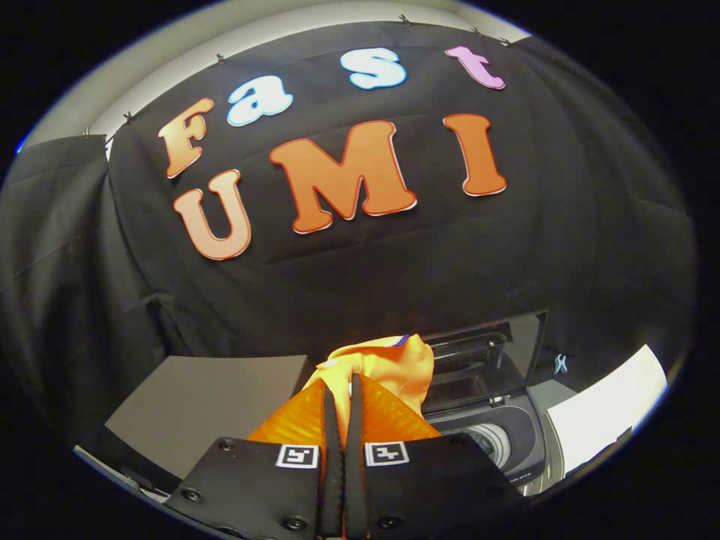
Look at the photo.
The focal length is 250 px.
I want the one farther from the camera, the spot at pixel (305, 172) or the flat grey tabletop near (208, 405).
The spot at pixel (305, 172) is farther.
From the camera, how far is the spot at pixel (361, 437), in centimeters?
Roughly 7.4 cm from the viewpoint.
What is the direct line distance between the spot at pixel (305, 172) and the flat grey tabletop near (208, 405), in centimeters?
roughly 70.3 cm
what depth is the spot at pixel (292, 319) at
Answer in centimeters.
Estimated at 87.0 cm.
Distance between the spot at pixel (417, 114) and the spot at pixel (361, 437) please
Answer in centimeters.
Approximately 82.1 cm.
